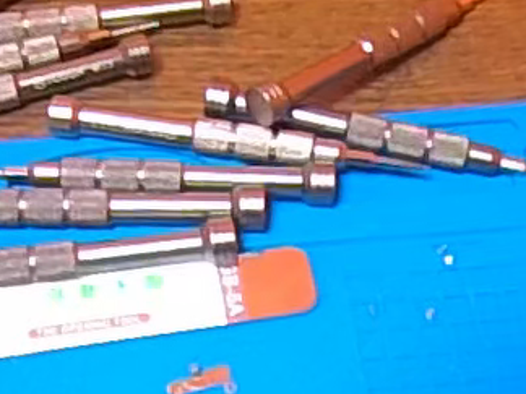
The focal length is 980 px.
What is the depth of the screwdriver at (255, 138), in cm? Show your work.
Edges: (45, 112), (419, 169)
True size across the line of sight ≈ 10.5 cm
Apparent size = √((419 − 45)² + (169 − 112)²) = 378 px
Distance from the camera = focal length × true size / apparent size = 980 × 10.5 / 378 = 27.2 cm
